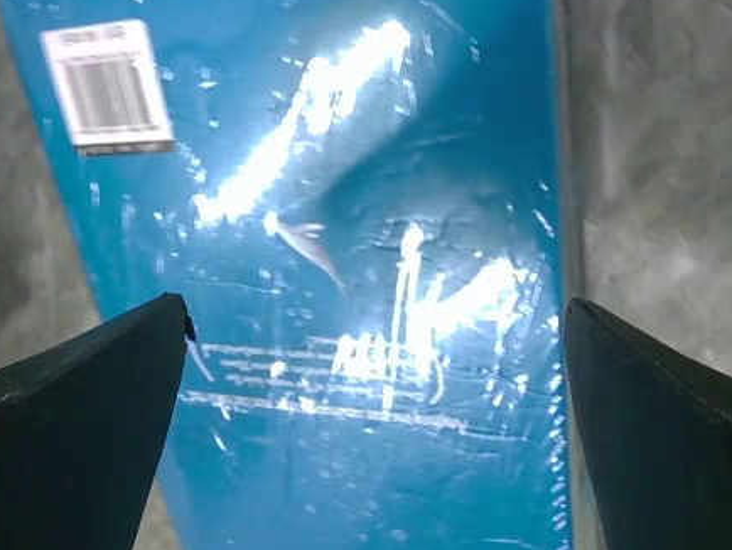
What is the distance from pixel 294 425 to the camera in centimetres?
21.1

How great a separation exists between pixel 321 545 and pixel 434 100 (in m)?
0.159

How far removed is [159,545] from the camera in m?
0.323

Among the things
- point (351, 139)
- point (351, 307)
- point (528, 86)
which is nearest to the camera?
point (528, 86)

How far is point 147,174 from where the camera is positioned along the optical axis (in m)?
0.188

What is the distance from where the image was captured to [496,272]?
0.536 ft

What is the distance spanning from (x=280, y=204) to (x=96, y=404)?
8.1cm

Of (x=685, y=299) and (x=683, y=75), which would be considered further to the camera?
(x=685, y=299)

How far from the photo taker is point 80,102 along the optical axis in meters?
0.185

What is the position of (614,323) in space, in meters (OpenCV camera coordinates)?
(0.046, 0.009, 0.122)

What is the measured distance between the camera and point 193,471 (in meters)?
0.239

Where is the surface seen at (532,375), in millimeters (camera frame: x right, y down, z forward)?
(43, 26, 173)

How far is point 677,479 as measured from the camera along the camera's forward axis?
89 millimetres

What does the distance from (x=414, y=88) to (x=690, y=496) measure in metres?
0.101

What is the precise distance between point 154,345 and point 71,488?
0.035 m

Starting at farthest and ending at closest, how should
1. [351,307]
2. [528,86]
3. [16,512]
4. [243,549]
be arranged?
[243,549] → [351,307] → [528,86] → [16,512]

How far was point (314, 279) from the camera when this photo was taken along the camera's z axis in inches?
7.22

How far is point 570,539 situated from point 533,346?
2.54 inches

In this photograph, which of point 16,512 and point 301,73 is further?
point 301,73

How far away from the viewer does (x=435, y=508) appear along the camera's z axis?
20.6 cm

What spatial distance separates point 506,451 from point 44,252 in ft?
0.614

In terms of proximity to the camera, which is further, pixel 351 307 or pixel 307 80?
pixel 351 307

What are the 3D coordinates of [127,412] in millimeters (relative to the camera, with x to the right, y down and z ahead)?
(-42, 24, 120)
